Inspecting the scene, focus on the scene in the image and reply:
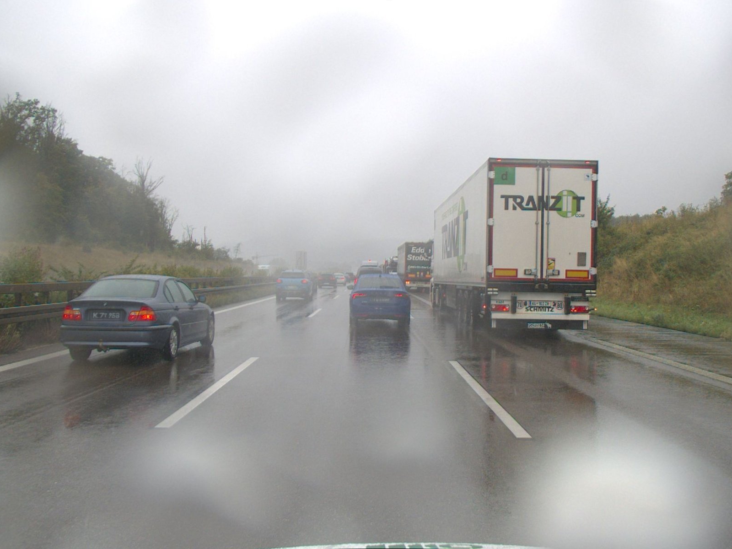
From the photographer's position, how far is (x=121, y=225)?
38.5 ft

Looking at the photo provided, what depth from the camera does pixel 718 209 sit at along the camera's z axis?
37332 millimetres

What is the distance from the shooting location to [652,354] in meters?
13.9

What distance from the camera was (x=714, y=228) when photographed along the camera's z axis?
3452cm

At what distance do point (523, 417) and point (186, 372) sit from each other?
19.1 ft

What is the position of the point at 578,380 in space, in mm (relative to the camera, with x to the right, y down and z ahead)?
(3053, 1456, 10567)

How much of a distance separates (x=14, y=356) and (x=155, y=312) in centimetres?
213

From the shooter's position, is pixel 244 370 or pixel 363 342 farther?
pixel 363 342

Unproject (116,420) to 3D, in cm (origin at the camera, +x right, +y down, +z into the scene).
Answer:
(-382, 213, 1143)

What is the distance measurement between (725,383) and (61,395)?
9.85 metres

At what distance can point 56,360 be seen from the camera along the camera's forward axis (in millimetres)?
11574

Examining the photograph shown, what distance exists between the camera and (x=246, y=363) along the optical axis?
12369 millimetres

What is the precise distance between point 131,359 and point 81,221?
217 cm

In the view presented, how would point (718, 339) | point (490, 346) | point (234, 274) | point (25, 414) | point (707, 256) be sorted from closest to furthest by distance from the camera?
1. point (25, 414)
2. point (490, 346)
3. point (718, 339)
4. point (707, 256)
5. point (234, 274)

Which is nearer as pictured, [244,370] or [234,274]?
[244,370]

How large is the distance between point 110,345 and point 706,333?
50.0 feet

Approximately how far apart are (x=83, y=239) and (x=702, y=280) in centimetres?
2545

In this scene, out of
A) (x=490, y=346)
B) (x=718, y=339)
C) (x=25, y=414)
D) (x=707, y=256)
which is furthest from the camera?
(x=707, y=256)

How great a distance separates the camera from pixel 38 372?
11.3m

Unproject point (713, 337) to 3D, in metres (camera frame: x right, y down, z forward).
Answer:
(9.07, 1.56, 19.06)

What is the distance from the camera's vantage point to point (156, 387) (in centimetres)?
1157

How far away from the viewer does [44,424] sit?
11.4 m

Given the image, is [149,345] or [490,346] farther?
[490,346]
